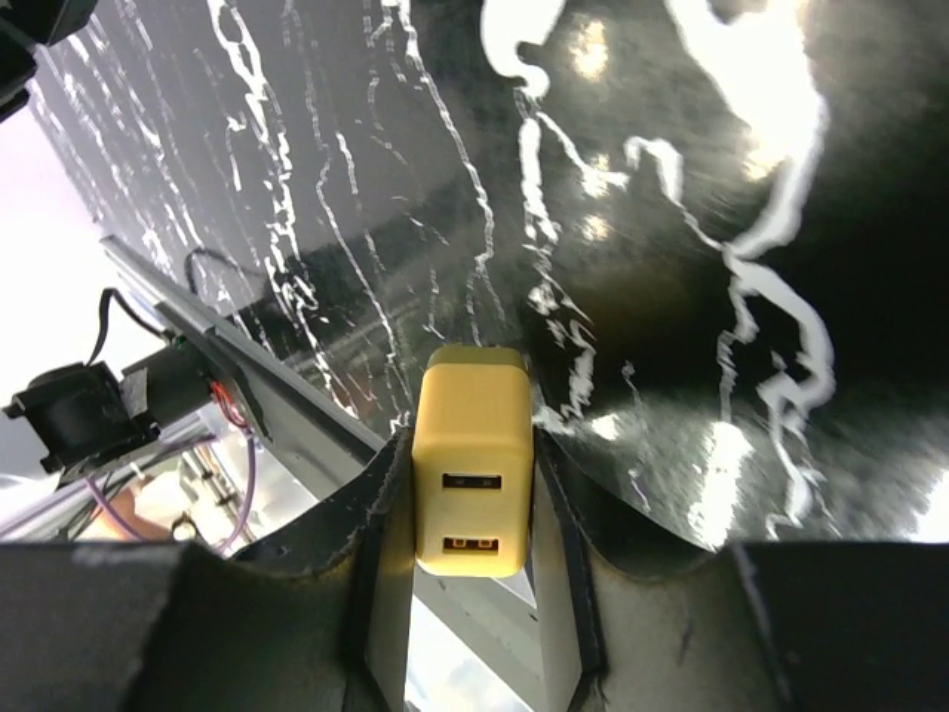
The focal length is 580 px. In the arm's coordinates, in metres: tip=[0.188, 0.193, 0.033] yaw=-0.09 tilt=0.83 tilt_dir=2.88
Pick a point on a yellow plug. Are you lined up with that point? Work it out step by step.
Yellow plug: at (472, 448)
Going straight down, the gripper lands at: (542, 388)
Gap right in the image ≈ 0.015 m, after correcting for the viewing angle (in raw pixels, the point is left of the landing spot)
Gap up in the image ≈ 0.020 m, after correcting for the viewing angle (in raw pixels, the point is below the landing spot)
Image right, in the arm's axes = (cos(yaw), sin(yaw)) = (cos(-0.09), sin(-0.09)) = (0.996, -0.090)
Image up, in the arm's axes = (-sin(yaw), cos(yaw)) = (0.090, 0.996)
Move = gap right × image right + gap up × image up = 0.015 × (0.996, -0.090) + 0.020 × (0.090, 0.996) = (0.017, 0.019) m
New position = tip + move = (0.188, 0.193) + (0.017, 0.019) = (0.205, 0.212) m
Distance to move = √(0.017² + 0.019²) = 0.025 m
Lined up (within 0.02 m)? 0.025 ≥ 0.02, so no
